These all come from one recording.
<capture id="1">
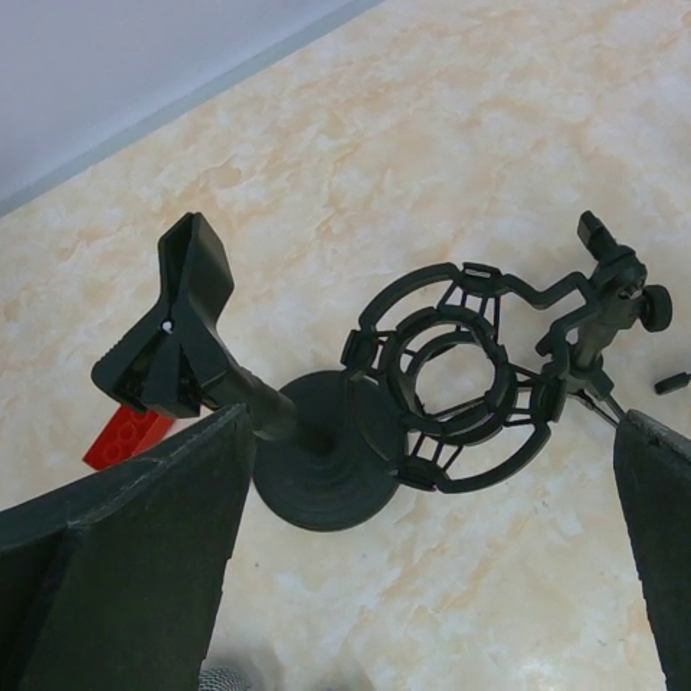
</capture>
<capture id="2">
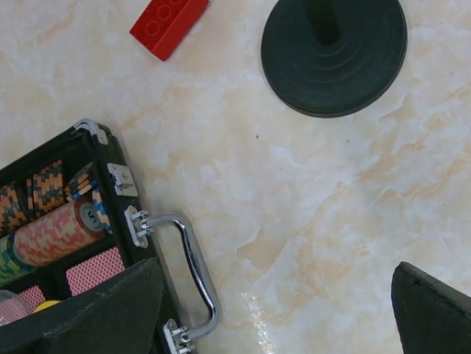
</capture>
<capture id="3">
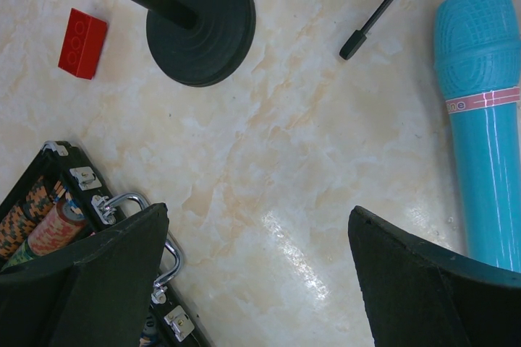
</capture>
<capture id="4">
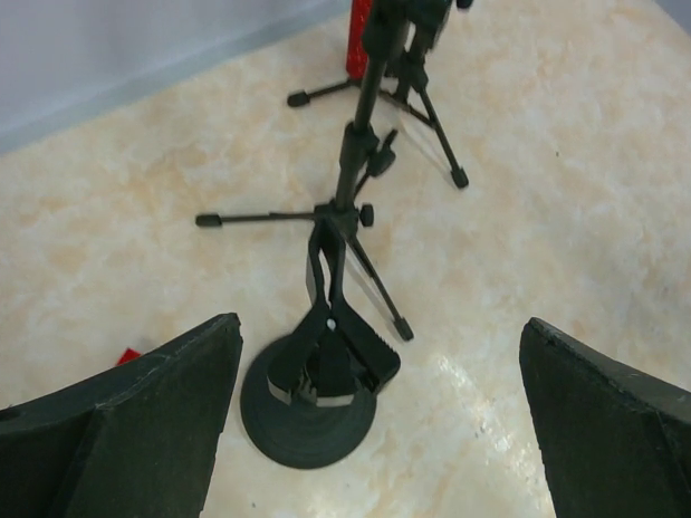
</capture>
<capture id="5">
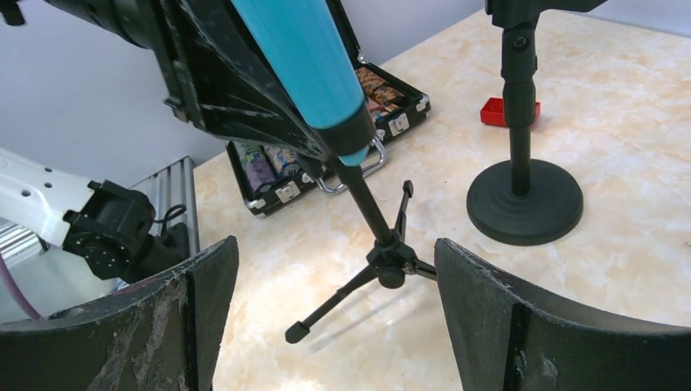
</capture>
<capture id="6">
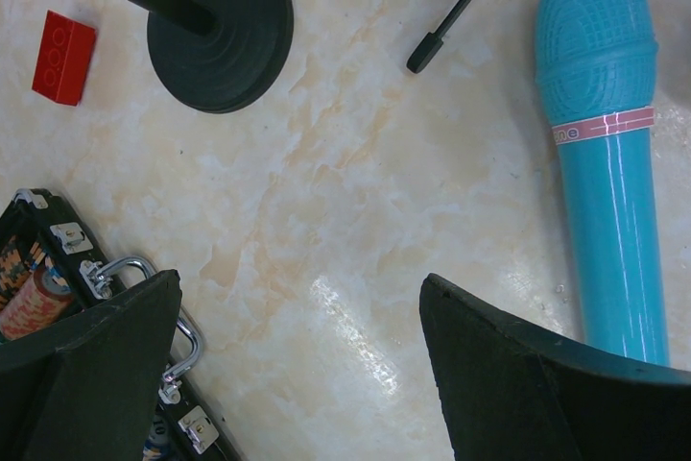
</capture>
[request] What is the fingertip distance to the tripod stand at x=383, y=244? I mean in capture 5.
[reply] roughly 14.8cm
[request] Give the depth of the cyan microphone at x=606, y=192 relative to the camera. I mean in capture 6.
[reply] roughly 18.7cm
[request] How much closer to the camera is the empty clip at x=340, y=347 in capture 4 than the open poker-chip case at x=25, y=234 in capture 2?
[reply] 13.8cm
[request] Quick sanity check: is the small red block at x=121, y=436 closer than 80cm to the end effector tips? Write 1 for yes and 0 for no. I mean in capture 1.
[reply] 1
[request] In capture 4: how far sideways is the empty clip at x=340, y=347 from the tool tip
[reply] left by 1.3cm
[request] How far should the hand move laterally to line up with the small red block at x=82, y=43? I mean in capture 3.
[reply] left by 17.9cm
